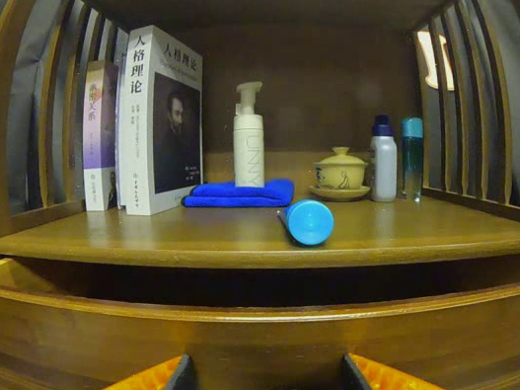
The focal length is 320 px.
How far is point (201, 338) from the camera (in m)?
0.136
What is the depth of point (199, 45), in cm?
50.8
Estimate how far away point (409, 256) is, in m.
0.211
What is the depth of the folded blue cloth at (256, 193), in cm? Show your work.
Real span ≈ 13.3 cm
Edges: (191, 193), (293, 193)
Span in the image = 293 − 191 = 102 px
Depth = focal length × real span / span in the image = 320 × 13.3 / 102 = 41.7 cm
